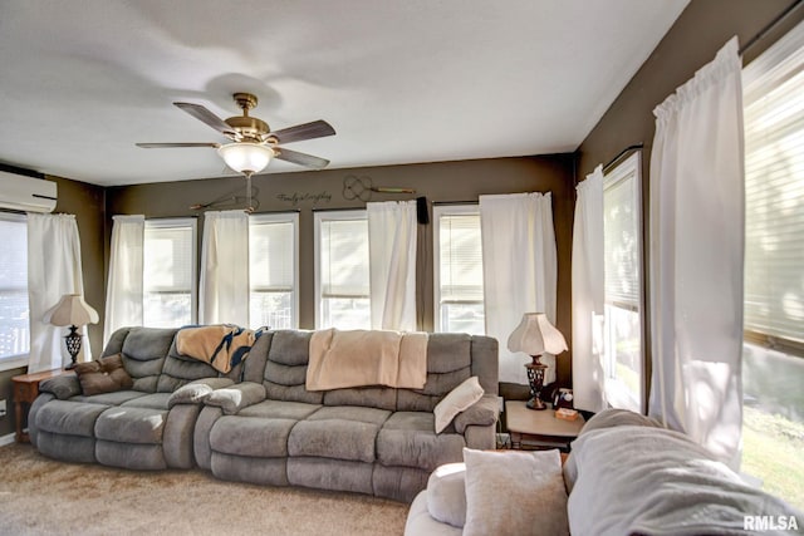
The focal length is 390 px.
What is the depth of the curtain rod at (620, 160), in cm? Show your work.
Opposite edges: (602, 170), (642, 144)
Real size ≈ 27.5 cm
Apparent size = √((642 − 602)² + (170 − 144)²) = 48 px
Distance = focal length × real size / apparent size = 390 × 27.5 / 48 = 223.4 cm
